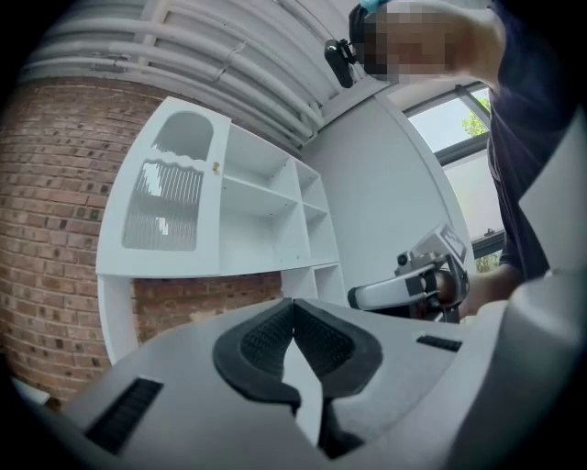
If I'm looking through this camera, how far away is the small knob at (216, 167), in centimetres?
38.5cm

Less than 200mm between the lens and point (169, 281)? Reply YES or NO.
NO

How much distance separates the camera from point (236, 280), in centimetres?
66.1cm

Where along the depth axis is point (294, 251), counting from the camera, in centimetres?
68.4cm

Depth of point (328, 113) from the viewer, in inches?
47.4in

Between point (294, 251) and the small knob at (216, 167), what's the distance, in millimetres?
494mm

